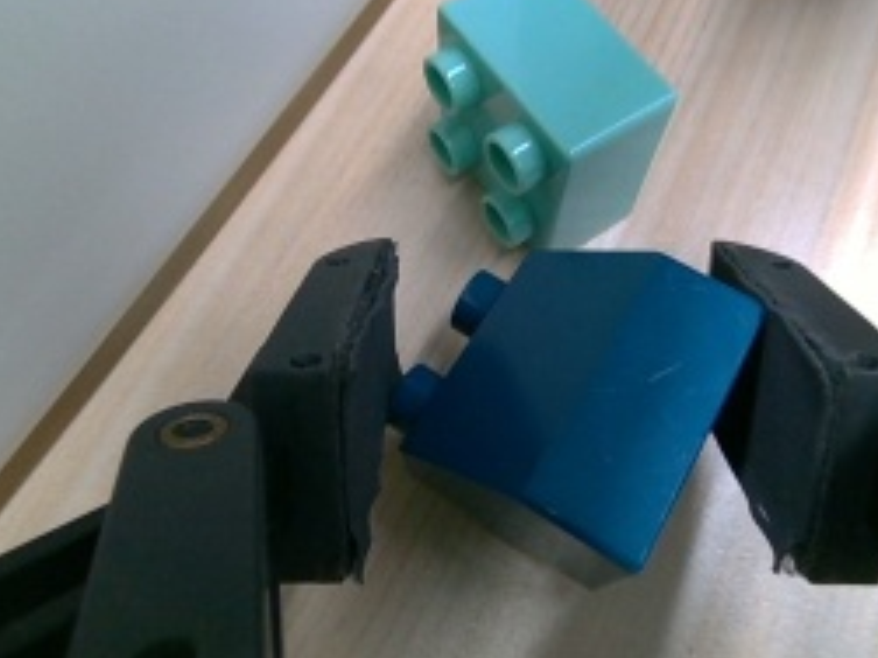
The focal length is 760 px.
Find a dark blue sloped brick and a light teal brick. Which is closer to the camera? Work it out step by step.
Dark blue sloped brick: pixel (589, 390), depth ≈ 7.0 cm
Light teal brick: pixel (561, 110), depth ≈ 10.0 cm
Comparison: 7.0 < 10.0
Closer to the camera: dark blue sloped brick
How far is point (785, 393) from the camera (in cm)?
7.3
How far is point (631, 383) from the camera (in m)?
0.070
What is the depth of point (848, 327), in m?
0.073
